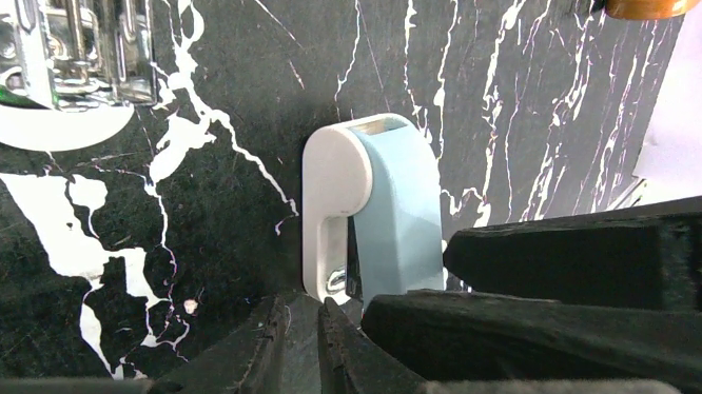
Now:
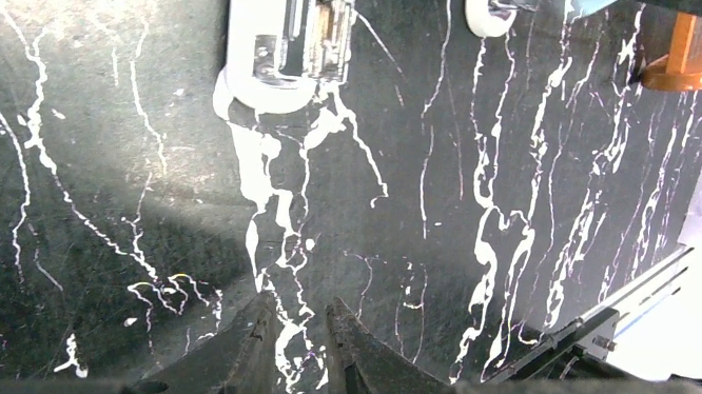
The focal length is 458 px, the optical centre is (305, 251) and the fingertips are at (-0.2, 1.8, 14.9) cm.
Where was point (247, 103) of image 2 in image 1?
[10, 144]
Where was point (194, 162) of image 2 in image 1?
out of view
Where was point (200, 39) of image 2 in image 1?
out of view
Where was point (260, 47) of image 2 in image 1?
[1, 42]
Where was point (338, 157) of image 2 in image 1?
[213, 181]
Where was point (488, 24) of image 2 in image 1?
out of view
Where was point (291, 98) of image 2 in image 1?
[90, 124]
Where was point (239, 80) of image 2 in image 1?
out of view
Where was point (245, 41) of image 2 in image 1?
out of view
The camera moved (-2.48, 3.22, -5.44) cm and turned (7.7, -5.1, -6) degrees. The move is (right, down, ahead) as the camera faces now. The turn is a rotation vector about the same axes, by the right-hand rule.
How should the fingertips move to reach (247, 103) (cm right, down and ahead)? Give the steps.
In image 1: (10, 144)
Lens distortion: small
Corrected for the turn = (10, 144) rotated by (-7.7, 5.1, 6) degrees = (80, 185)
Parallax in x = 80 - 247 = -167 px
Pixels from centre = 80 - 305 = -225 px
Depth = (focal length * move right - pixels from centre * move ahead) / parallax = (458 * (-2.48) - (-225) * (-5.44)) / (-167) = (-1135.84 - 1224) / (-167) = -2359.84 / (-167) = 14.1 cm
Right of the camera = (x - centre x) * depth / focal length = (247 - 305) * 14.1 / 458 = -1.8 cm
Down from the camera = (y - centre y) * depth / focal length = (103 - 251) * 14.1 / 458 = -4.6 cm
From the fingertips = (right, down, depth) - fingertips = (-1.8, -4.6, 14.1) - (-0.2, 1.8, 14.9) = (-1.6, -6.4, -0.8) cm
If I closed now, would that point be between the fingertips? no
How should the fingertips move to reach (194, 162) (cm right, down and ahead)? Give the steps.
In image 1: out of view, so can't triangulate
Depth by eye: about 14.2 cm
Right of the camera = (x - centre x) * depth / focal length = (194 - 305) * 14.2 / 458 = -3.4 cm
Down from the camera = (y - centre y) * depth / focal length = (162 - 251) * 14.2 / 458 = -2.8 cm
From the fingertips = (right, down, depth) - fingertips = (-3.4, -2.8, 14.2) - (-0.2, 1.8, 14.9) = (-3.2, -4.6, -0.7) cm
If I closed now, would that point be between the fingertips? no
